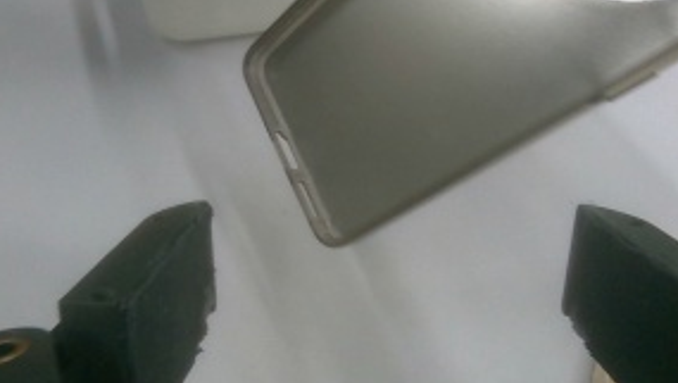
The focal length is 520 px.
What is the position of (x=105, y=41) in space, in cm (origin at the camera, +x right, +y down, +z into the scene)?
(-12.9, -8.3, 28.7)

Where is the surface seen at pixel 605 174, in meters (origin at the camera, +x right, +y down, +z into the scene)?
(0.140, -0.009, 0.270)

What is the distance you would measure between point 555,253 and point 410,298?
2.94 inches

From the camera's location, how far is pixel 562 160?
0.27 metres

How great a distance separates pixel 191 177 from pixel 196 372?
90 mm

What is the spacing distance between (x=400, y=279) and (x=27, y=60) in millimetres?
222

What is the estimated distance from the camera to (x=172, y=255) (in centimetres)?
8.2

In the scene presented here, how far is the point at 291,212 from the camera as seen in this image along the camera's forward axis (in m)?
0.23

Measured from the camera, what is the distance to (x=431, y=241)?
23.3 cm

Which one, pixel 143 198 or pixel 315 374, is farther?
pixel 143 198

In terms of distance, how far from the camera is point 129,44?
28.7cm

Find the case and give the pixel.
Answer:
(460, 65)

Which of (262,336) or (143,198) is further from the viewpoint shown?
(143,198)

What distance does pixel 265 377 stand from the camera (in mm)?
190

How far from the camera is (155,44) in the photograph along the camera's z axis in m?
0.29

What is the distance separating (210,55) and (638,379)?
0.26 m

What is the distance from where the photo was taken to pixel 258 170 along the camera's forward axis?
9.70 inches

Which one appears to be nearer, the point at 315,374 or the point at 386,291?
the point at 315,374
